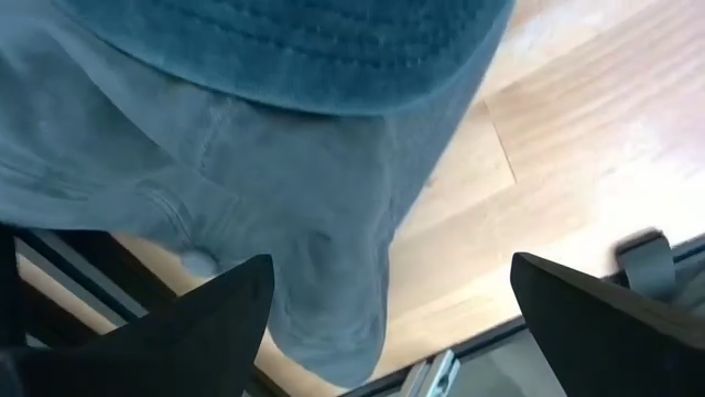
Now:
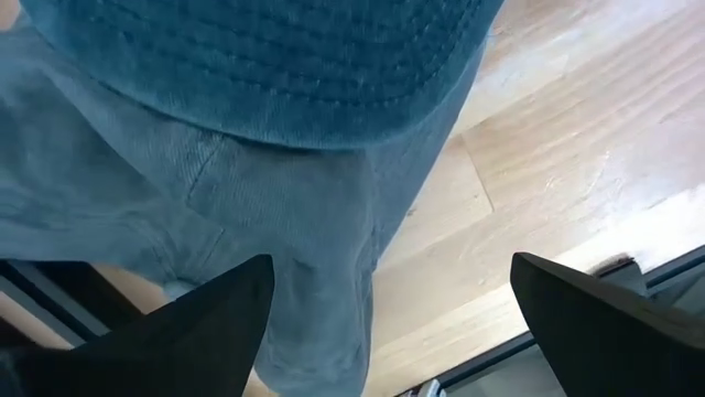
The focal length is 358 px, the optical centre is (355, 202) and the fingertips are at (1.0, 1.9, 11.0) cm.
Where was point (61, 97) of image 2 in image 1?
[67, 59]
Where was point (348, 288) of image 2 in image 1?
[365, 260]
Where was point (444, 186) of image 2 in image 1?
[465, 156]
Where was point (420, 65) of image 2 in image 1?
[445, 20]
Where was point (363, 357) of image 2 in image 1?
[379, 328]
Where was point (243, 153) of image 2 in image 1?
[257, 118]
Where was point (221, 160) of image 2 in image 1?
[234, 125]
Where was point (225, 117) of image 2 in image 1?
[237, 78]
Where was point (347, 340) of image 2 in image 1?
[364, 310]
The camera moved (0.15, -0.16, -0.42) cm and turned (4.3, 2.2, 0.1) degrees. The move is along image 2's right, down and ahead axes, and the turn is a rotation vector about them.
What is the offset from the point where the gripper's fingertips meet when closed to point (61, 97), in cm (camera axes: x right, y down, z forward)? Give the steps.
In image 1: (67, 59)
Lens distortion: small
Without the rotation = (67, 59) rotated by (-4.3, -2.2, -0.1) degrees = (52, 86)
Disparity in y = 86 - 97 = -11 px
Pixels from centre = 86 - 202 = -116 px
Depth = (focal length × move down - pixels from centre × move ahead) / disparity = (358 × (-0.16) - (-116) × (-0.42)) / (-11) = (-57.28 - 48.72) / (-11) = -106 / (-11) = 9.6 cm
Right of the camera = (x - centre x) × depth / focal length = (61 - 355) × 9.6 / 358 = -7.9 cm
Down from the camera = (y - centre y) × depth / focal length = (97 - 202) × 9.6 / 358 = -2.8 cm
From the fingertips = (right, down, depth) - fingertips = (-7.9, -2.8, 9.6) - (1.0, 1.9, 11.0) = (-8.9, -4.7, -1.4) cm
Between the fingers? no
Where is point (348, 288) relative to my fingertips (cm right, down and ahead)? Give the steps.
In image 1: (365, 260)
Lens distortion: small
Without the rotation = (365, 260) rotated by (-4.3, -2.2, -0.1) degrees = (351, 288)
Disparity in x = 351 - 348 = 3 px, too small to triangulate
Depth ≈ 11.5 cm
Right of the camera = (x - centre x) × depth / focal length = (348 - 355) × 11.5 / 358 = -0.2 cm
Down from the camera = (y - centre y) × depth / focal length = (288 - 202) × 11.5 / 358 = 2.8 cm
From the fingertips = (right, down, depth) - fingertips = (-0.2, 2.8, 11.5) - (1.0, 1.9, 11.0) = (-1.2, 0.9, 0.5) cm
Between the fingers? yes
